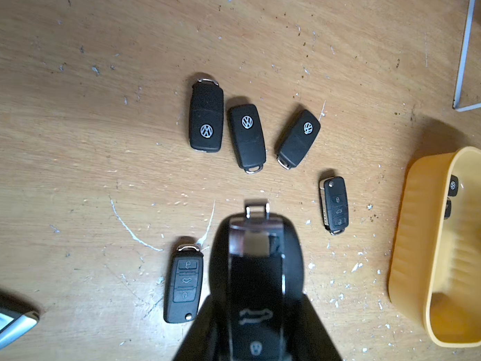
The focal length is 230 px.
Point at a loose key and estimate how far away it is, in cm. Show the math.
Location: (247, 135)
Edges: (232, 142), (263, 135)
Span in pixels = sqrt((263 - 232)^2 + (142 - 135)^2) = 32 px
Real span: about 3.5 cm
Distance = focal length * real span / span in pixels = 230 * 3.5 / 32 = 25.2 cm
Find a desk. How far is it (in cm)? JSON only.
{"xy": [56, 88], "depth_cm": 19.9}
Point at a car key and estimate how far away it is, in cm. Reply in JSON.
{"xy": [256, 250], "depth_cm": 7.6}
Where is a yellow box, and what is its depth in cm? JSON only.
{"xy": [414, 250], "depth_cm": 31.3}
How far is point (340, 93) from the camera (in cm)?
31.2
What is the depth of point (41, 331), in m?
0.20
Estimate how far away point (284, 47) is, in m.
0.28
